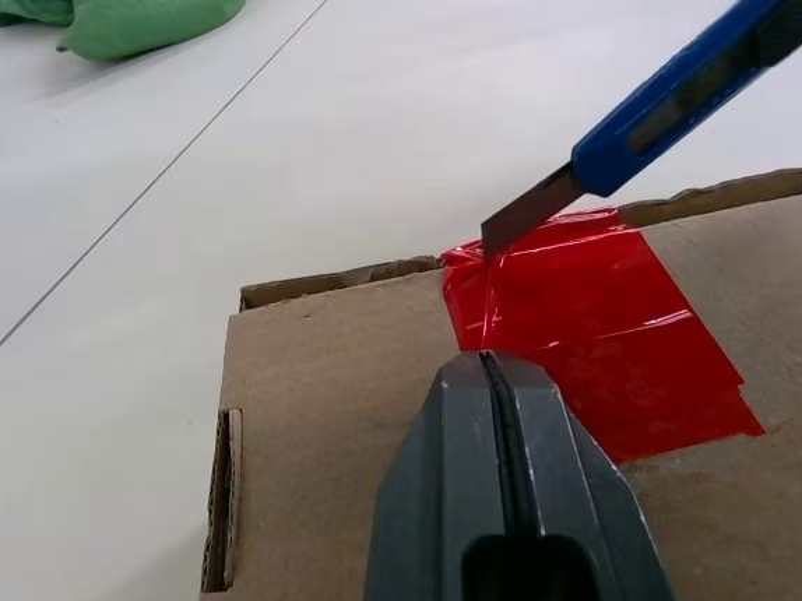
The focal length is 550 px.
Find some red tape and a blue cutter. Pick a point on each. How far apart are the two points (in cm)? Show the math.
Red tape: pixel (581, 299), depth ≈ 11.7 cm
Blue cutter: pixel (749, 41), depth ≈ 9.5 cm
Gap in the image plane ≈ 5.0 cm
Depth gap = 11.7 - 9.5 = 2.2 cm
Total distance = √(gap in the image plane² + depth gap²) = √(5.0² + 2.2²) = 5.5 cm
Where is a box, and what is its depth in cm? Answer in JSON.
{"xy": [771, 524], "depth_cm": 8.2}
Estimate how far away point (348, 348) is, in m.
0.115
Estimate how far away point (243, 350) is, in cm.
12.0
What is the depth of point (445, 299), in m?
0.121
